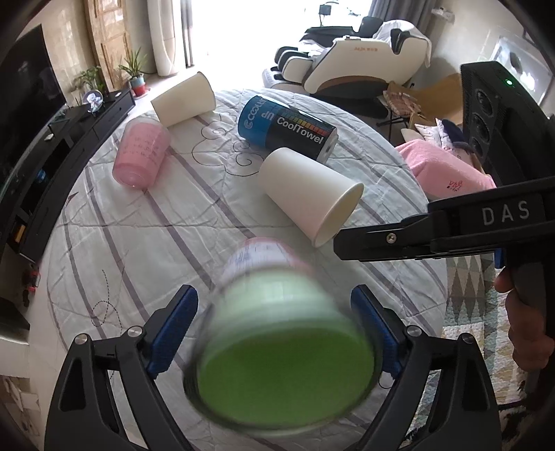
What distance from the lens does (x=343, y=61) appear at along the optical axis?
3.613ft

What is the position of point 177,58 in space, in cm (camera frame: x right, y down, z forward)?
(-108.2, -193.0, 167.1)

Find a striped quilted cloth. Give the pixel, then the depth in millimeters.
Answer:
(138,250), 188 millimeters

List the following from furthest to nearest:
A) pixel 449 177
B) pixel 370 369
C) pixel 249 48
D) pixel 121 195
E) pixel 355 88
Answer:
pixel 249 48, pixel 355 88, pixel 449 177, pixel 121 195, pixel 370 369

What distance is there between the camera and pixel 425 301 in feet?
0.619

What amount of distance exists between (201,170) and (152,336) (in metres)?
0.210

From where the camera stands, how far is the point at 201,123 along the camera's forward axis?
284 millimetres

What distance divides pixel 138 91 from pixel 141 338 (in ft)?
7.864

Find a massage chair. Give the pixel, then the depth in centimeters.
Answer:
(350, 66), 113.8 centimeters

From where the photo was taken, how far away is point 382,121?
62.90 inches

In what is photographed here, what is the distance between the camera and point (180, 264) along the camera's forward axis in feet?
0.616

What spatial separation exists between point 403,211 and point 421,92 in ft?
6.414

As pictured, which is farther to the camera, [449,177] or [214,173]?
[449,177]

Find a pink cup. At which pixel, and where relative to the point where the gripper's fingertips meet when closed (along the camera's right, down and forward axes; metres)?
[140, 156], offset (-0.142, -0.112, 0.058)

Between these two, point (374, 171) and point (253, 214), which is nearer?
point (253, 214)

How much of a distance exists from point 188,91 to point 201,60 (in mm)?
2780

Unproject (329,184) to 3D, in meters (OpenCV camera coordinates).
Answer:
(0.046, -0.036, 0.166)

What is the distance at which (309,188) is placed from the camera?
6.75 inches

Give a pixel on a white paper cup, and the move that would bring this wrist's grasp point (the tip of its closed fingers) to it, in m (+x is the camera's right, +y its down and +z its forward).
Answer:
(308, 190), offset (0.030, -0.065, 0.041)

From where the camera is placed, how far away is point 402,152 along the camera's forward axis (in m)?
0.697

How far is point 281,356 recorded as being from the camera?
0.067 metres
